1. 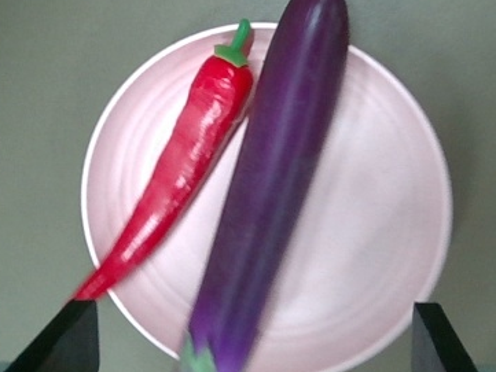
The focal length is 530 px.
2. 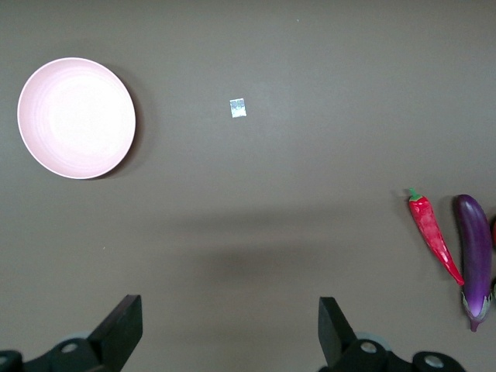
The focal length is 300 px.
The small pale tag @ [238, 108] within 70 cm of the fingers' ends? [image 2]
yes

